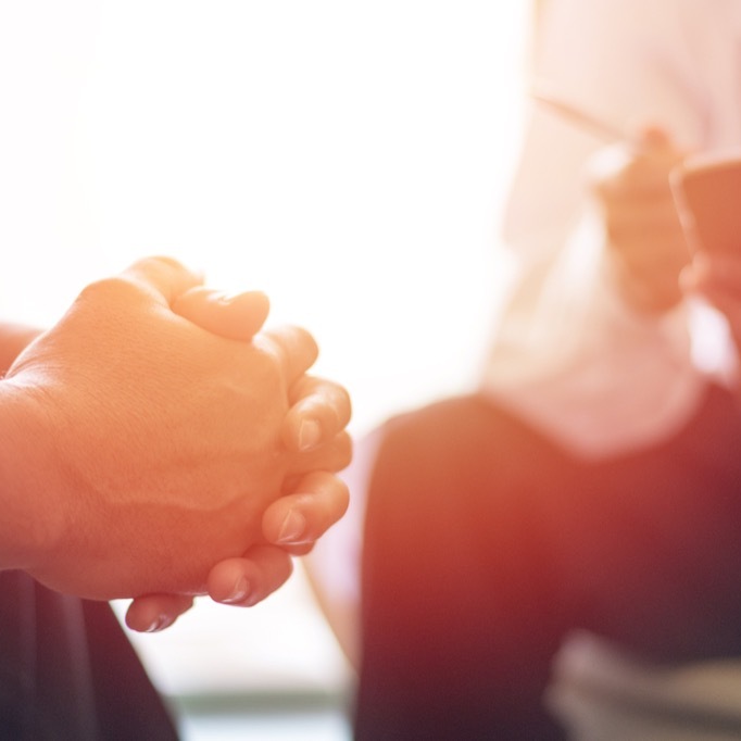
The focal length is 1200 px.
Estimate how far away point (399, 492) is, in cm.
82.7
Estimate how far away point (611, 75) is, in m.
0.923
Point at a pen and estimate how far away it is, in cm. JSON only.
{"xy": [580, 118], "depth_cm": 69.4}
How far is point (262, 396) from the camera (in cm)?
55.2
